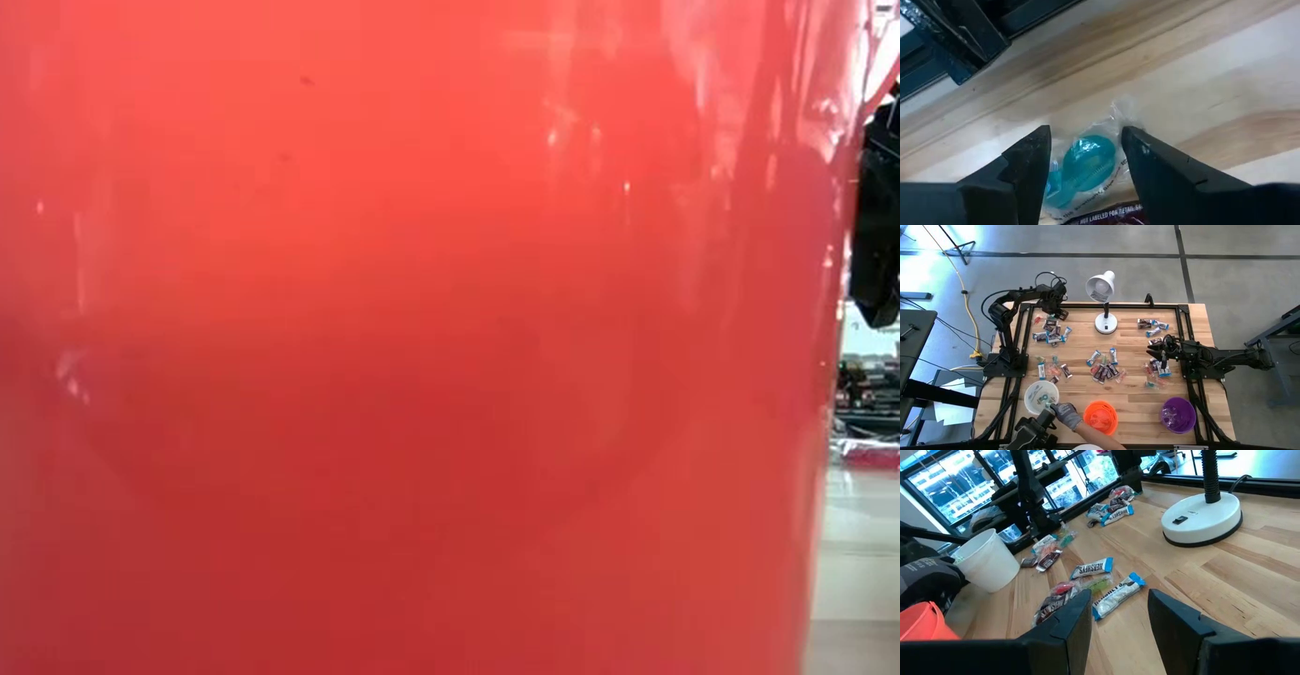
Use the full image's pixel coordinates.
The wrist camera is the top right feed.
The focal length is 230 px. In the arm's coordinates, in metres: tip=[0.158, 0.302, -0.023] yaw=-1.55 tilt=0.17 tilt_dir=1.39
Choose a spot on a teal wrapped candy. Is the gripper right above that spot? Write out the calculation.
Teal wrapped candy: pixel (1082, 166)
Spot straight below the gripper: (1092, 138)
Gap right in the image ≈ -0.002 m
Gap up in the image ≈ -0.006 m
Image right, in the arm's axes = (cos(yaw), sin(yaw)) = (cos(-1.55), sin(-1.55)) = (0.021, -1.000)
Image up, in the arm's axes = (-sin(yaw), cos(yaw)) = (1.000, 0.021)
Move = gap right · image right + gap up · image up = -0.002 · (0.021, -1.000) + (-0.006) · (1.000, 0.021) = (-0.006, 0.002) m
New position = tip + move = (0.158, 0.302) + (-0.006, 0.002) = (0.152, 0.304) m
Distance to move = √((-0.006)² + 0.002²) = 0.006 m
Lined up (within 0.02 m)? 0.006 < 0.02, so yes
